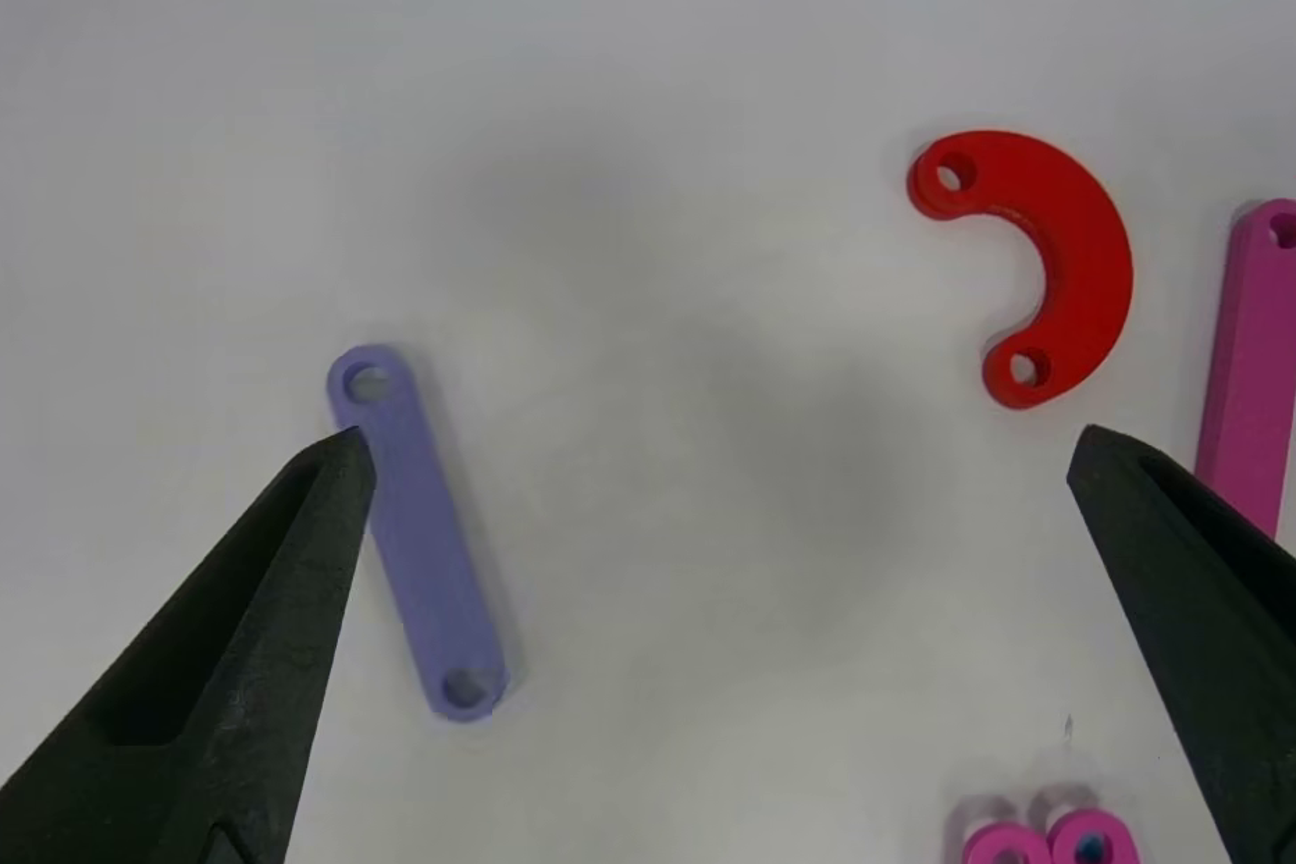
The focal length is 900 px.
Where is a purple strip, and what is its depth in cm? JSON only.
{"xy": [419, 534], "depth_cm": 20.1}
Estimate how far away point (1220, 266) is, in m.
0.227
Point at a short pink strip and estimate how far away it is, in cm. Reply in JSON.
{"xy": [1254, 363], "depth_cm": 21.8}
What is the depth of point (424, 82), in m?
0.219
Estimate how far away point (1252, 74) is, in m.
0.233
